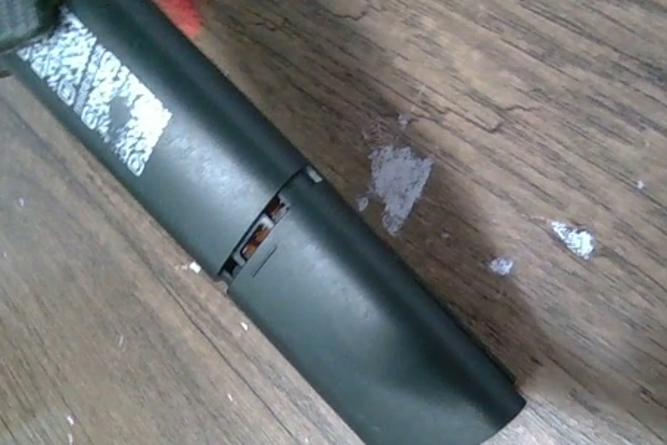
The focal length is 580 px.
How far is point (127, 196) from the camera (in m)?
0.196
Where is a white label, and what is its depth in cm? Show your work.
Pixel: (69, 61)
Edge pixels: (49, 38), (155, 146)
Size in the image = sqrt((155 - 49)^2 + (146 - 38)^2) = 151 px
True size: about 3.4 cm
Depth = focal length * true size / size in the image = 580 * 3.4 / 151 = 13.1 cm
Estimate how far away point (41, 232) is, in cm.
23.1
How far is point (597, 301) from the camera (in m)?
0.114
